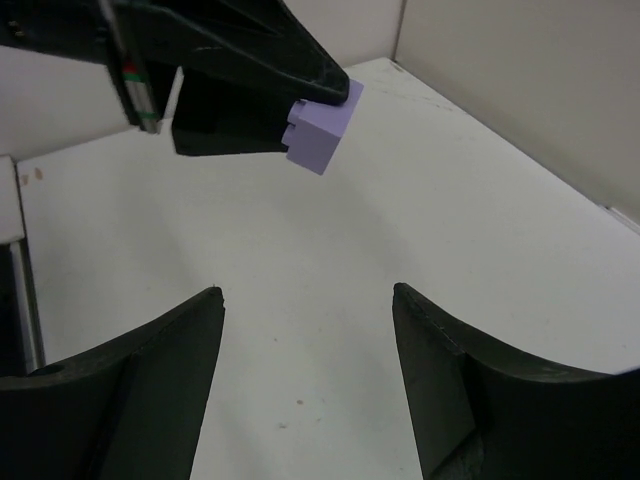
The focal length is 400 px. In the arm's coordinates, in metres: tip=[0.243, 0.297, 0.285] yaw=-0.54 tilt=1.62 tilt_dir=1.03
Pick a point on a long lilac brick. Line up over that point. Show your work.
Long lilac brick: at (314, 134)
Spot straight below the gripper: (309, 467)
Error right in the image: about 0.002 m
Error up in the image: about 0.062 m
Image right, in the arm's axes = (cos(yaw), sin(yaw)) = (cos(-0.54), sin(-0.54)) = (0.858, -0.514)
Image up, in the arm's axes = (-sin(yaw), cos(yaw)) = (0.514, 0.858)
Move = error right * image right + error up * image up = 0.002 * (0.858, -0.514) + 0.062 * (0.514, 0.858) = (0.034, 0.052) m
Goal = tip + move = (0.243, 0.297) + (0.034, 0.052) = (0.277, 0.349) m
Length of the move = sqrt(0.034^2 + 0.052^2) = 0.062 m
Lined up to begin with (within 0.02 m)? 0.062 >= 0.02, so no
